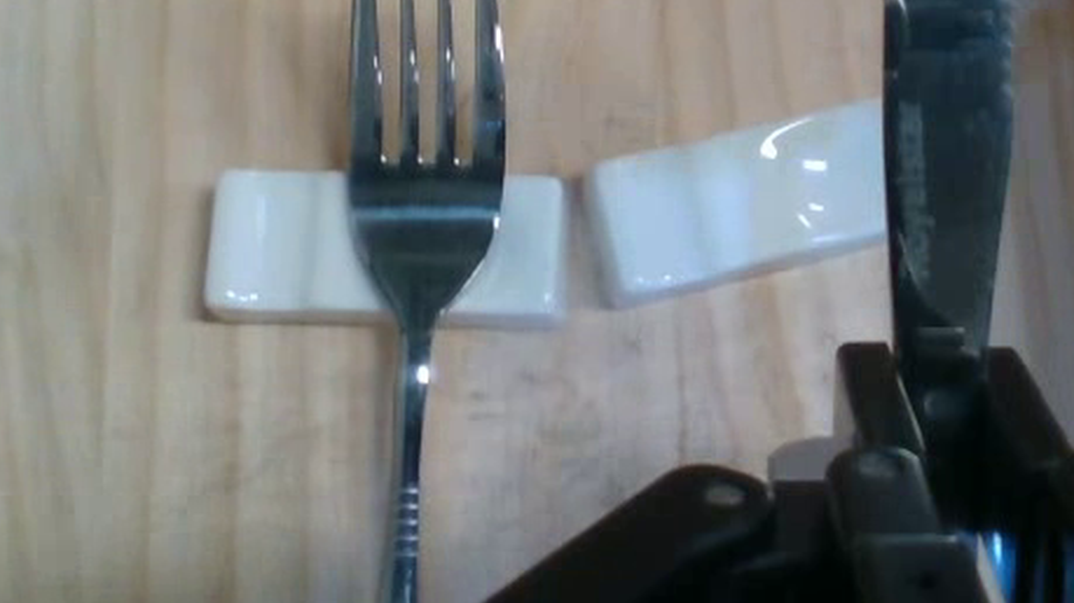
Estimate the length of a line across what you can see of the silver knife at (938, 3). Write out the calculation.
Real size: about 1.4 cm
Opposite edges: (887, 3), (1009, 3)
Size in pixels = 1009 - 887 = 122 px
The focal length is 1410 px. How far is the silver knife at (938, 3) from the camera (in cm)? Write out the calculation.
Depth = focal length * real size / size in pixels = 1410 * 1.4 / 122 = 16.2 cm
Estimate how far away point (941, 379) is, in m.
0.175
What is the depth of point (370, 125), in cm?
29.7
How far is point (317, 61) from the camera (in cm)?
32.2
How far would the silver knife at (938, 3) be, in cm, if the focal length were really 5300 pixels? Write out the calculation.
Depth = focal length * real size / size in pixels = 5300 * 1.4 / 122 = 60.8 cm
